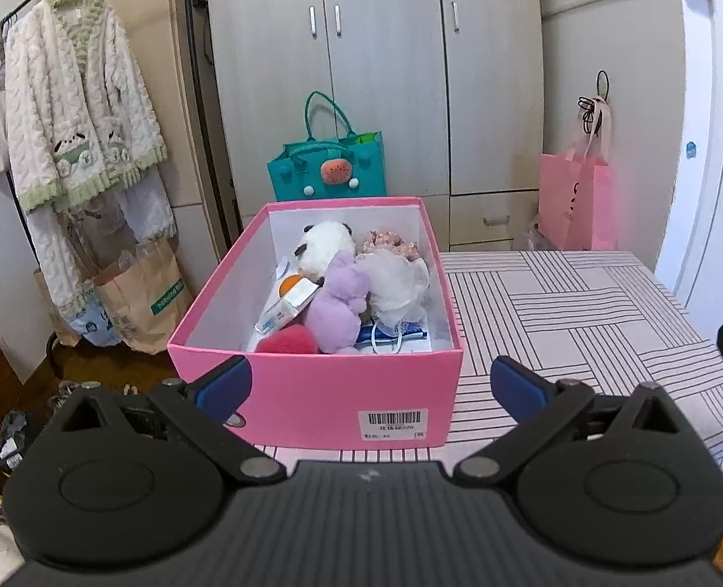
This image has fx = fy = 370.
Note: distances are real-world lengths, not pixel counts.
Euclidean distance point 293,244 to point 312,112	71.2 cm
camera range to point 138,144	96.9 cm
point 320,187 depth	96.5 cm
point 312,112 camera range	102.5 cm
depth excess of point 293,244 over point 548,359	14.5 cm
